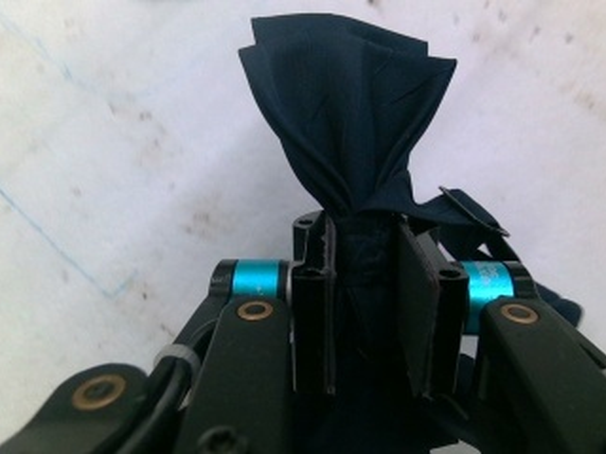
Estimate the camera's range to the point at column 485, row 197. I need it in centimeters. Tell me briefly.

From the lens, the point at column 485, row 197 is about 15.5 centimeters away.

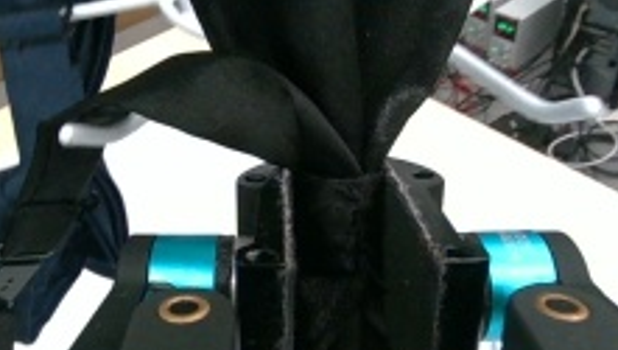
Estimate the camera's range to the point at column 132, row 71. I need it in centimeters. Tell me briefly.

From the lens, the point at column 132, row 71 is about 55.2 centimeters away.

